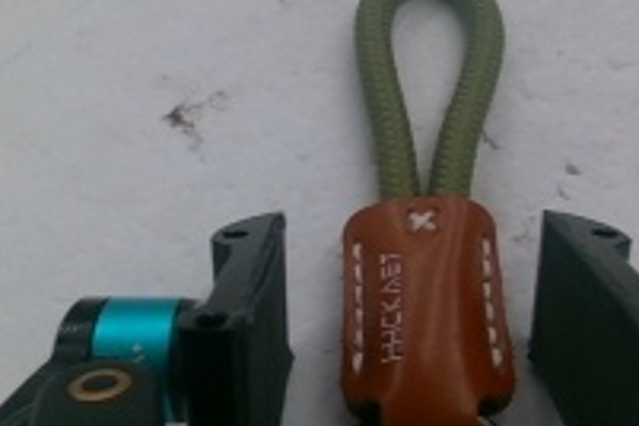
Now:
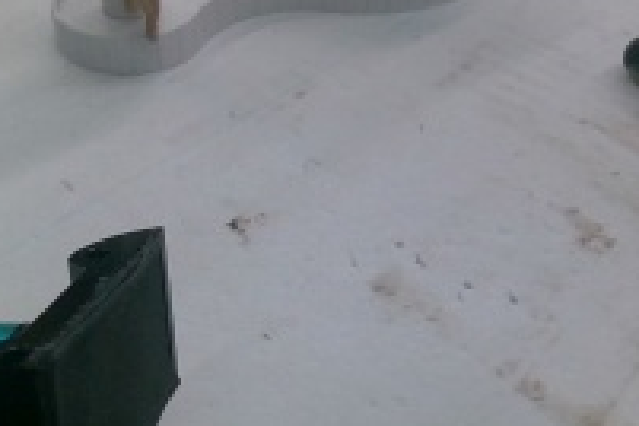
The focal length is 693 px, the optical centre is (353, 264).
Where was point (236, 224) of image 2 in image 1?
[180, 115]
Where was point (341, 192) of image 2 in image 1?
[344, 35]
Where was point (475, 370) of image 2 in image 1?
hidden
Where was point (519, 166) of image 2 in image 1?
out of view
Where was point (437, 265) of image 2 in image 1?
[516, 141]
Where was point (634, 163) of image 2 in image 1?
out of view
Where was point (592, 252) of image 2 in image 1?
out of view
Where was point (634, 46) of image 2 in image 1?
out of view
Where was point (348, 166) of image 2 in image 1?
out of view
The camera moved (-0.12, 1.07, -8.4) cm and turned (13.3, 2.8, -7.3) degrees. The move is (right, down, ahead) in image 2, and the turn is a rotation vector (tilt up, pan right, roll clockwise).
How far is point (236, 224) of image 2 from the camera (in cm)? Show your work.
Same point in image 1: (180, 115)
Lens distortion: small
Without the rotation = (180, 115) rotated by (-13.3, -2.8, 7.3) degrees = (159, 254)
Parallax in x = 159 − 236 = -77 px
Pixels from centre = 159 − 353 = -194 px
Depth = (focal length × move right − pixels from centre × move ahead) ÷ parallax = (693 × (-0.12) − (-194) × (-8.4)) ÷ (-77) = (-83.16 − 1629.6) ÷ (-77) = -1712.76 ÷ (-77) = 22.2 cm
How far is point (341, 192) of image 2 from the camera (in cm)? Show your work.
Same point in image 1: (344, 35)
Lens distortion: small
Without the rotation = (344, 35) rotated by (-13.3, -2.8, 7.3) degrees = (329, 202)
Parallax in x = 329 − 341 = -12 px
Pixels from centre = 329 − 353 = -24 px
Depth = (focal length × move right − pixels from centre × move ahead) ÷ parallax = (693 × (-0.12) − (-24) × (-8.4)) ÷ (-12) = (-83.16 − 201.6) ÷ (-12) = -284.76 ÷ (-12) = 23.7 cm
